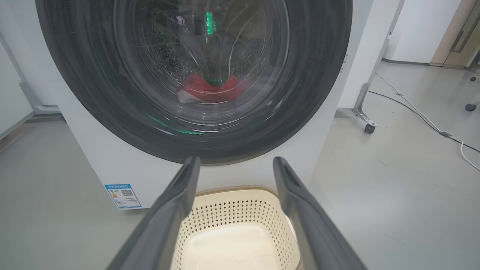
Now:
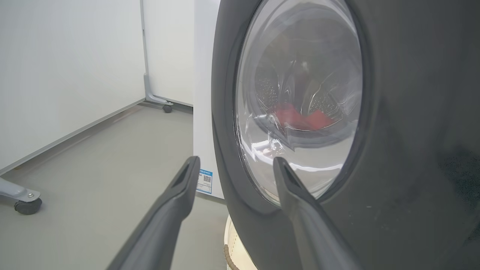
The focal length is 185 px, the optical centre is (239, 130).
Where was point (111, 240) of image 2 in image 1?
out of view
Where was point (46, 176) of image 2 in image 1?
out of view
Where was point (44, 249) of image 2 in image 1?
out of view
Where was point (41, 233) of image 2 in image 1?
out of view
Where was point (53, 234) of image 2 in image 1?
out of view
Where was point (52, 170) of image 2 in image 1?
out of view
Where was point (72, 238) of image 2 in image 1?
out of view
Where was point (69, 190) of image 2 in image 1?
out of view
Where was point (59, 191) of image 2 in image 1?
out of view
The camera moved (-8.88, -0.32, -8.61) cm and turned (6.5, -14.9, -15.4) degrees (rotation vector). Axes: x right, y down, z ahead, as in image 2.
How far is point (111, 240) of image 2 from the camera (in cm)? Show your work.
Same point in image 1: out of view, so can't triangulate
Estimated depth ~ 46.2 cm
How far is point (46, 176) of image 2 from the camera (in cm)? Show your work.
Same point in image 1: out of view, so can't triangulate
Estimated depth ~ 58.2 cm
